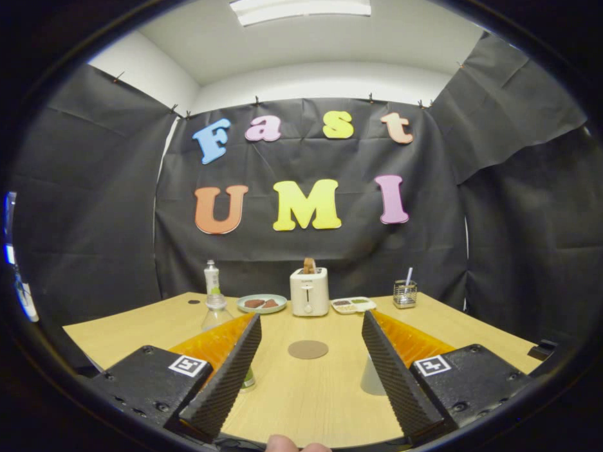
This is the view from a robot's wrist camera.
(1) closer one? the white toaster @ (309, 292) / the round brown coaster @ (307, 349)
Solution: The round brown coaster
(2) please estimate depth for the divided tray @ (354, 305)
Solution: 0.665 m
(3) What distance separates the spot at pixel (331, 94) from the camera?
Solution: 1.150 m
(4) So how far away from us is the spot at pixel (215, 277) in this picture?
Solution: 0.745 m
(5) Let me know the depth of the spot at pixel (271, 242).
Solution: 1.015 m
